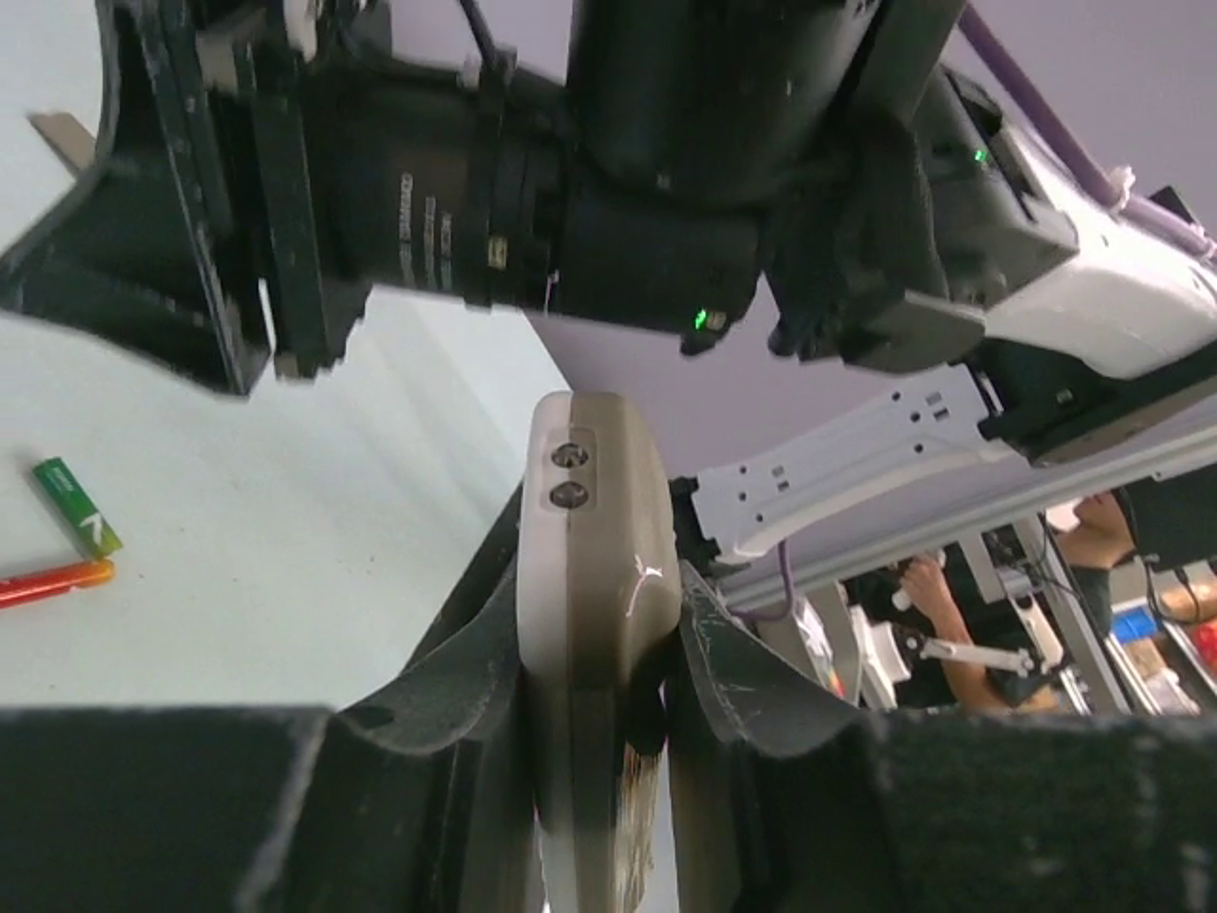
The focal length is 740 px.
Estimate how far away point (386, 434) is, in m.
0.485
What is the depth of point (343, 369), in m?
0.471
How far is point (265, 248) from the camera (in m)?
0.175
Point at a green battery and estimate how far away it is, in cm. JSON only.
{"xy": [52, 474], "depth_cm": 28.1}
